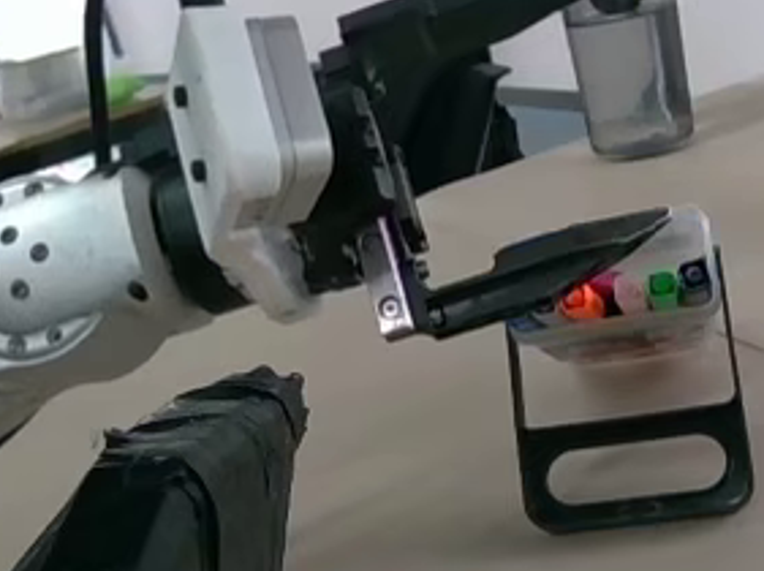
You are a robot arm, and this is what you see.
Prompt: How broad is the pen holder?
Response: 7.7 centimetres

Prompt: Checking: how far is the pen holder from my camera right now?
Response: 36.6 centimetres

